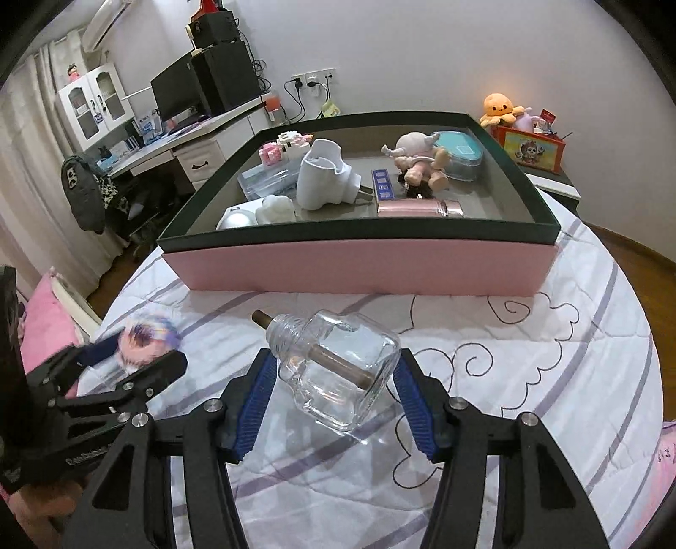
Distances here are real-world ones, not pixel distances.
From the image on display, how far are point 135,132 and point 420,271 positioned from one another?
2579mm

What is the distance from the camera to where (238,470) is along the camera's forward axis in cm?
11.1

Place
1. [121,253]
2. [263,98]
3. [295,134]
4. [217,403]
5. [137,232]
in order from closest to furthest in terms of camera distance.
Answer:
[217,403] → [295,134] → [263,98] → [137,232] → [121,253]

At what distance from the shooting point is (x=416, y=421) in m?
0.077

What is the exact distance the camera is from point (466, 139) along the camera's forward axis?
21.7 cm

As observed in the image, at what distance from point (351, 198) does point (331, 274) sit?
0.092 metres

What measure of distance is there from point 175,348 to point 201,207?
0.432ft

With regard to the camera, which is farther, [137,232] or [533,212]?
[137,232]

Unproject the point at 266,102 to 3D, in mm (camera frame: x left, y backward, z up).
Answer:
(337, -1038, 947)

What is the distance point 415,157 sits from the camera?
0.203 meters

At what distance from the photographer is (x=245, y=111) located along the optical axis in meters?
0.951

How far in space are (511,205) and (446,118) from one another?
16.7 cm

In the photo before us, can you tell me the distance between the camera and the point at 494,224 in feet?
0.358

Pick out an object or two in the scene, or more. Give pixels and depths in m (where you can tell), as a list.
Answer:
- donut [148,334]: 0.152 m
- clear glass bottle [338,372]

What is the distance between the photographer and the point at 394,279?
152 mm

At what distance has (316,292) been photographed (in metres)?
0.175

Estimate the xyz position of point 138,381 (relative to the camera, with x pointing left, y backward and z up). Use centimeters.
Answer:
(10.4, -10.4, -4.9)

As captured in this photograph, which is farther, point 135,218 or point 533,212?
point 135,218
